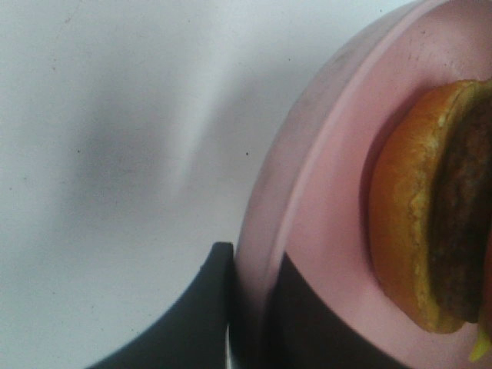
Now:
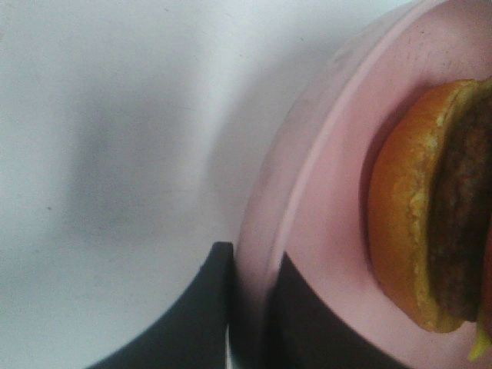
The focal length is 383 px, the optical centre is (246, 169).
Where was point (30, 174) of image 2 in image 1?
[76, 120]
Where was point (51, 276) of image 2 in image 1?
[78, 199]
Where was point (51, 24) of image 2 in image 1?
[107, 18]
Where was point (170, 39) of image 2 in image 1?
[189, 42]
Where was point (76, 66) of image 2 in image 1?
[120, 49]
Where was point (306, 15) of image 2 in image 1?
[293, 43]
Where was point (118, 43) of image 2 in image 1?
[151, 38]
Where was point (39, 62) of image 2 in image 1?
[95, 42]
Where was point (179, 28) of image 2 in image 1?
[196, 35]
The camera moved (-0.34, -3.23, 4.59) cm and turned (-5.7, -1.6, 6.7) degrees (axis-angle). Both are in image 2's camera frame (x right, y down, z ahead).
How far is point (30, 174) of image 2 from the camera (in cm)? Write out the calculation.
Match in image 1: (76, 120)
Lens distortion: small
With the camera's turn undone = (76, 120) rotated by (5.7, 1.6, -6.7) degrees = (79, 101)
Disparity in y = 101 - 174 = -73 px
Pixels from centre = 101 - 169 = -68 px
Depth = (focal length * move down - pixels from centre * move ahead) / disparity = (383 * (-3.23) - (-68) * 4.59) / (-73) = (-1237.09 - (-312.12)) / (-73) = -924.97 / (-73) = 12.7 cm
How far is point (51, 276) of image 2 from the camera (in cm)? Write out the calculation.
Match in image 1: (78, 199)
Lens distortion: small
With the camera's turn undone = (78, 199) rotated by (5.7, 1.6, -6.7) degrees = (94, 179)
Disparity in y = 179 - 276 = -97 px
Pixels from centre = 179 - 169 = 10 px
Depth = (focal length * move down - pixels from centre * move ahead) / disparity = (383 * (-3.23) - 10 * 4.59) / (-97) = (-1237.09 - 45.9) / (-97) = -1282.99 / (-97) = 13.2 cm
